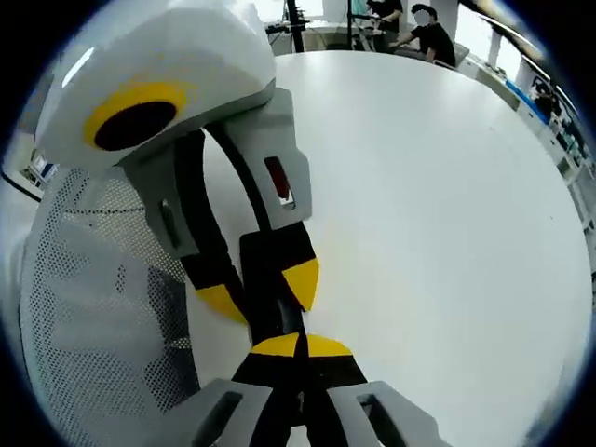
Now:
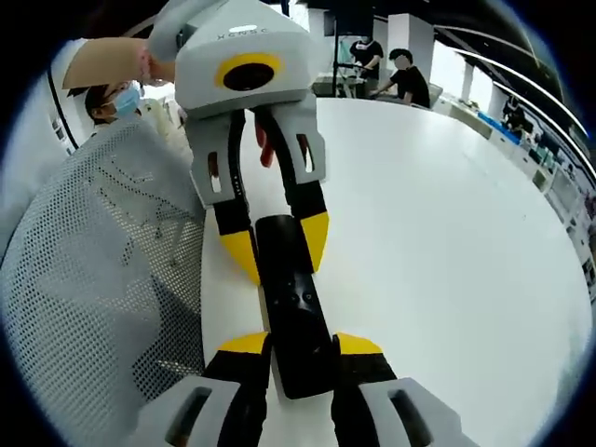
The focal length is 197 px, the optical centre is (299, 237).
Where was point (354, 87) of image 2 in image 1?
[372, 38]
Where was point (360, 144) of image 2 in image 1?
[378, 118]
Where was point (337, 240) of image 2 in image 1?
[335, 272]
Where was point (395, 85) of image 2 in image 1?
[417, 39]
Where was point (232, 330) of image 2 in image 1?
[224, 364]
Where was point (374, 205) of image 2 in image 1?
[388, 217]
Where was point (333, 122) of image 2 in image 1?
[346, 84]
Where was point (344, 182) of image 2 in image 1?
[353, 180]
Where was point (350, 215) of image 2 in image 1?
[355, 234]
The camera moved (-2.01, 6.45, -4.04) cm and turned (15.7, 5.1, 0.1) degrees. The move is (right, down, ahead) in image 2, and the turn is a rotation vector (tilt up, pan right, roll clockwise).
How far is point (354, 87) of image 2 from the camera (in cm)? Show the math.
In image 1: (372, 38)
Lens distortion: too large to triangulate
Depth ≈ 161.0 cm
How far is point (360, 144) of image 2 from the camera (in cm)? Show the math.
In image 1: (378, 118)
Lens distortion: too large to triangulate
Depth ≈ 31.1 cm
